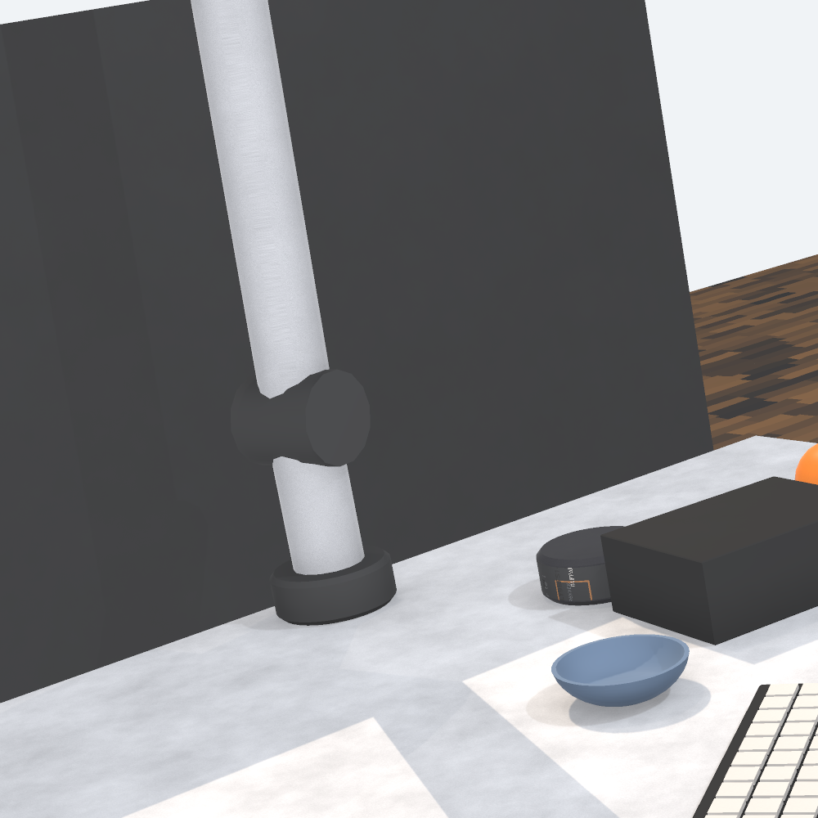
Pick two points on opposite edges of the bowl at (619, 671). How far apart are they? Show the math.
Real size: about 7.9 cm
Opposite edges: (556, 680), (686, 662)
Size in the image = sqrt((686 - 556)^2 + (680 - 662)^2) = 131 px
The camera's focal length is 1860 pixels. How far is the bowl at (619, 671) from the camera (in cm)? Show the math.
Depth = focal length * real size / size in the image = 1860 * 7.9 / 131 = 112.2 cm
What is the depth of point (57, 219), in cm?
144.1
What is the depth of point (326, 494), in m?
1.405
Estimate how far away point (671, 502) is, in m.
1.563
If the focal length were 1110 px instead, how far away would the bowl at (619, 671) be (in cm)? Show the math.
Depth = focal length * real size / size in the image = 1110 * 7.9 / 131 = 66.9 cm
